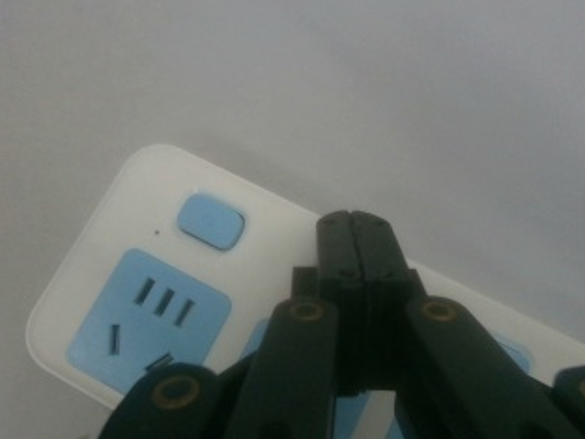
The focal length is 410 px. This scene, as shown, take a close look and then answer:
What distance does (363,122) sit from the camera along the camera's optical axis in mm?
152

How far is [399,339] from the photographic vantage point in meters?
0.074

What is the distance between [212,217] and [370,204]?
0.059 metres

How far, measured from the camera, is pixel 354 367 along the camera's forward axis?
0.262 ft

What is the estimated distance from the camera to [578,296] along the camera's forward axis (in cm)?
13.5

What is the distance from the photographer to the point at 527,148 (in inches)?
5.76

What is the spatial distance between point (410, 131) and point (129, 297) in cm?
11.0

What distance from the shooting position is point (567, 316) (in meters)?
0.133

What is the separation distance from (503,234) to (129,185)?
0.408 ft

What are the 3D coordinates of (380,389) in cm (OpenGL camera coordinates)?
(1.8, -3.5, -8.2)

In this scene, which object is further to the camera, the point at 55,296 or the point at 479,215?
the point at 479,215

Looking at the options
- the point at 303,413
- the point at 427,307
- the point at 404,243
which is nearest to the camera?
the point at 303,413

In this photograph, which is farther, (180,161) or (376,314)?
(180,161)

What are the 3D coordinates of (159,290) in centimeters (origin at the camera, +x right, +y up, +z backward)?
(-3.6, -1.9, -11.2)

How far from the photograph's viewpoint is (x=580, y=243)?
0.138 meters

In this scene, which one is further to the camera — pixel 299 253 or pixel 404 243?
pixel 404 243

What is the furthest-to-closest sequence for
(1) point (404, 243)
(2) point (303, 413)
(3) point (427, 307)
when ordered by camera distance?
(1) point (404, 243), (3) point (427, 307), (2) point (303, 413)

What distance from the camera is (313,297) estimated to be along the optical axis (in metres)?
0.075

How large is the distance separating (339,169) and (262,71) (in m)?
0.049

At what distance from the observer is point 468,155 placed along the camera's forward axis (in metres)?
0.147

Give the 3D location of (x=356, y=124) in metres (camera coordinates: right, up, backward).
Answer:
(0.024, 0.036, -0.152)

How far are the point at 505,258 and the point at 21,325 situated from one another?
16.8cm

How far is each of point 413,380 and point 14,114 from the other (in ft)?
0.557
